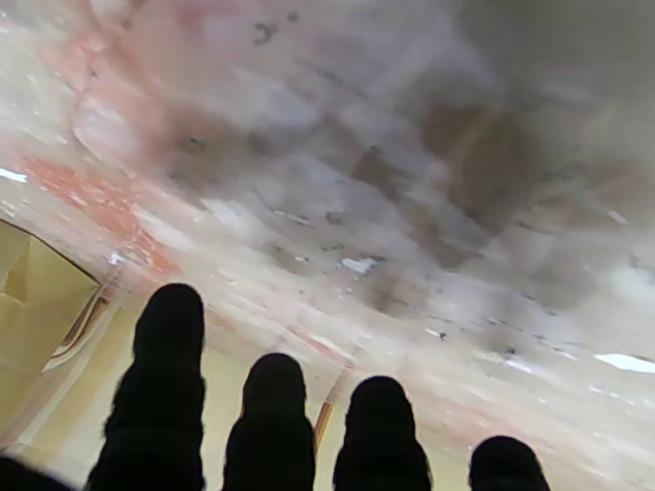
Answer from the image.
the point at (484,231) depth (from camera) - 11.5cm.
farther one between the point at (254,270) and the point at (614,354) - The point at (254,270).
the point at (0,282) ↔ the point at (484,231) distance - 43.8cm.
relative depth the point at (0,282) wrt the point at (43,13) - 31.2cm.
